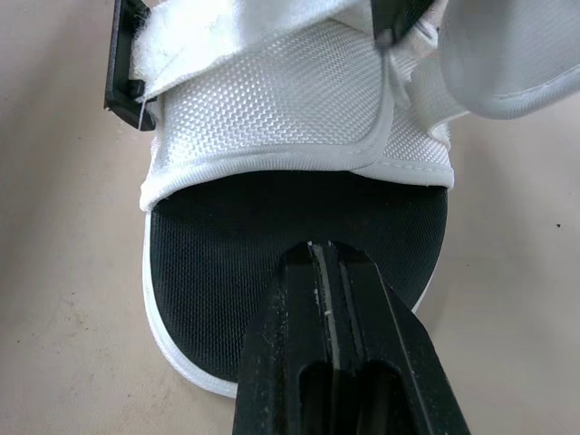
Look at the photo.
Question: Tell me which of the point at x=117, y=267 and the sandal at pixel x=272, y=118 is more distant from the lens.
Answer: the point at x=117, y=267

